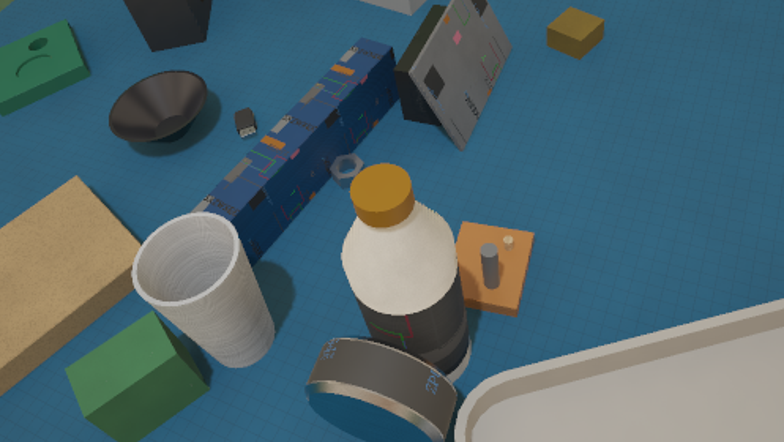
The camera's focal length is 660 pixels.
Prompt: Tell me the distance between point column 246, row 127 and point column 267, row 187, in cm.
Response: 13

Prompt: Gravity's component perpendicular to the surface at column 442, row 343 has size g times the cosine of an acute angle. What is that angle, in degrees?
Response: 90

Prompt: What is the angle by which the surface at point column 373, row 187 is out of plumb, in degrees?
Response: 90

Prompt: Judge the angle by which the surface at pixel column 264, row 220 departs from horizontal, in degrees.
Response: 90

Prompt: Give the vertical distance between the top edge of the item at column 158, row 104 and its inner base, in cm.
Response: 3

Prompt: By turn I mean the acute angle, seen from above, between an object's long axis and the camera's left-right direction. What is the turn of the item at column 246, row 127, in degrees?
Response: 72

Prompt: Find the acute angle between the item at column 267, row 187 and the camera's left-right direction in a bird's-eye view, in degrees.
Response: 56

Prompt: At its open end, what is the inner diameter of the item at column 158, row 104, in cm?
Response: 9

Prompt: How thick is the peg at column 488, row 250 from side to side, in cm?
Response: 1

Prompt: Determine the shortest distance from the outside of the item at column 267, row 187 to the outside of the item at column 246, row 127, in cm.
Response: 6

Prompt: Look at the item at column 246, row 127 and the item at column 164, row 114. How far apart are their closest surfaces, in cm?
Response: 3

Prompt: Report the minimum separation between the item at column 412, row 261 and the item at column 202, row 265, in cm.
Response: 7

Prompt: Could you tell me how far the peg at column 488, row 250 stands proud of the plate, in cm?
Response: 4

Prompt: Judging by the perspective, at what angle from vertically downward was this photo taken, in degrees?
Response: 38

